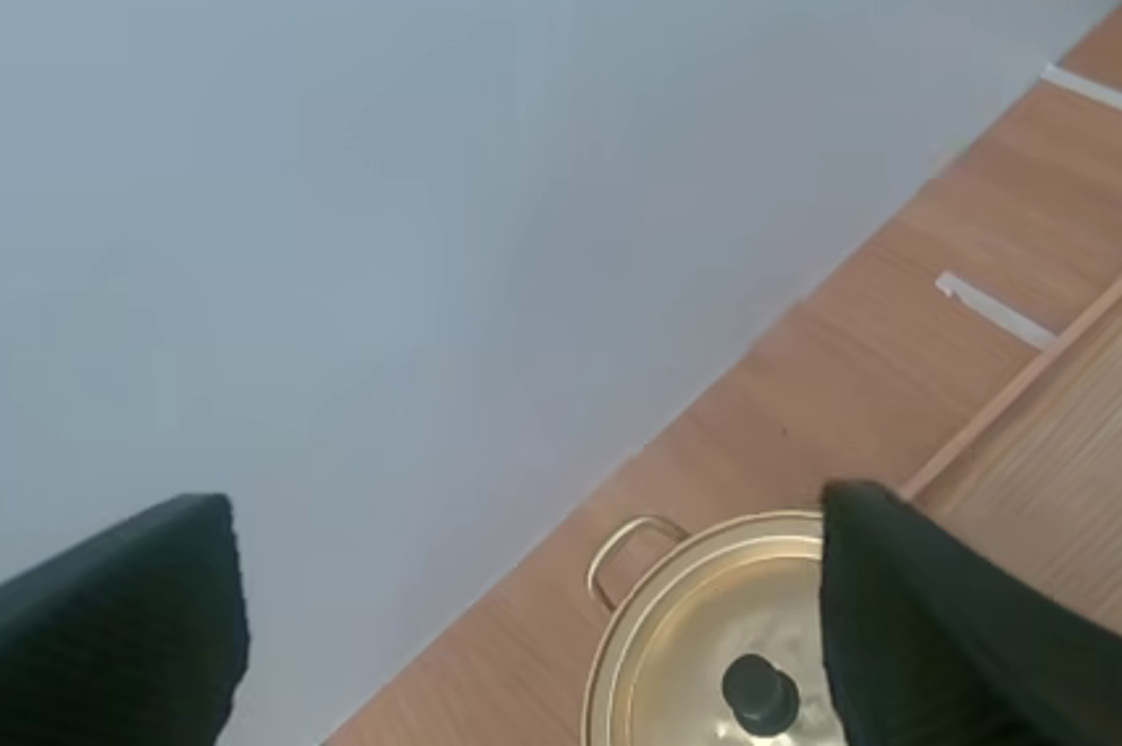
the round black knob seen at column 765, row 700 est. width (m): 0.034
